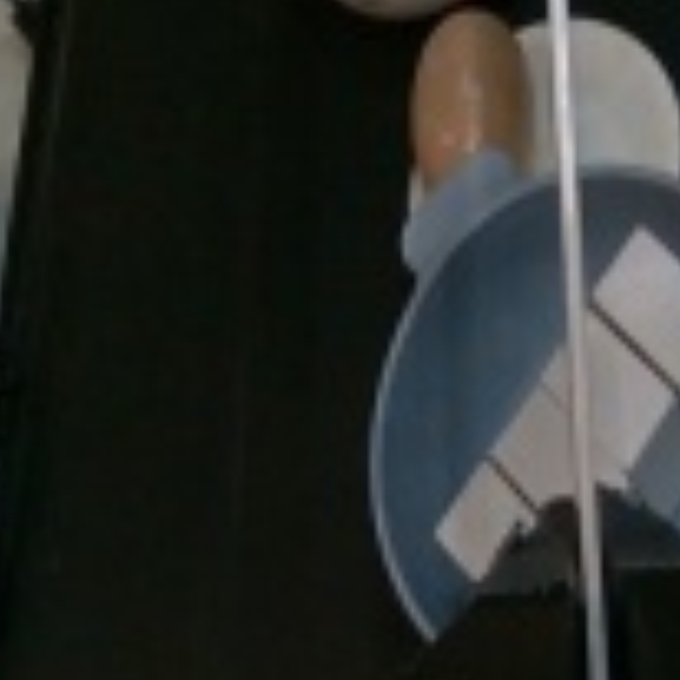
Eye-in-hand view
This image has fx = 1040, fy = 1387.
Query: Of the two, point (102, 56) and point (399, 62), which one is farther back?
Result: Of point (102, 56) and point (399, 62), the one with the larger depth is point (102, 56).
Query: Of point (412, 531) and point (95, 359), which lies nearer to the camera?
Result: From the camera's viewpoint, the closer of point (412, 531) and point (95, 359) is point (412, 531).
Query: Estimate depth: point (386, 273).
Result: The estimated depth of point (386, 273) from the camera is 16.3 in.
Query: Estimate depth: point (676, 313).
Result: Point (676, 313) sits 11.0 in from the camera.
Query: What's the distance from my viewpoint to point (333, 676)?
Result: The distance between the lens and point (333, 676) is 14.2 in.
